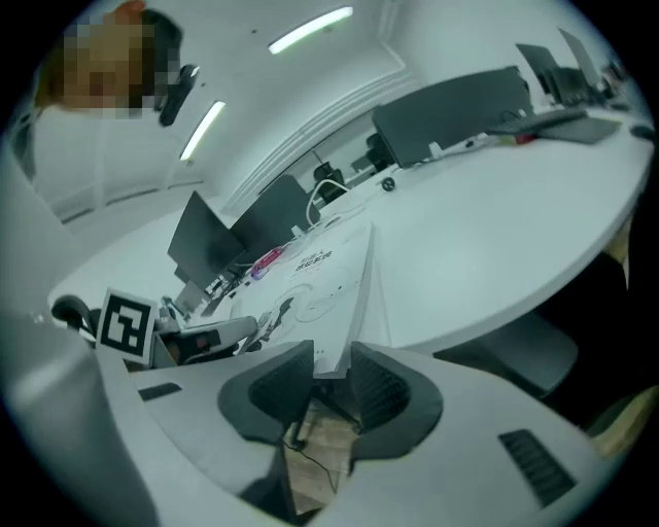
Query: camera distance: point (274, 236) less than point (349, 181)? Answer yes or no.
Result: Yes
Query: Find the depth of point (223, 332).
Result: The depth is 156 millimetres.
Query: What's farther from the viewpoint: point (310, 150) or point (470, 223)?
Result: The farther one is point (310, 150).
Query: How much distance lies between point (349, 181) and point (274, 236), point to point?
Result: Around 2548 millimetres.
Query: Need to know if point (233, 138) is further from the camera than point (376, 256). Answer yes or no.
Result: Yes
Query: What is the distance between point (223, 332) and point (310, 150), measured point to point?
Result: They're about 3939 millimetres apart.
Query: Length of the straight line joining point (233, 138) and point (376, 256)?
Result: About 4154 millimetres.
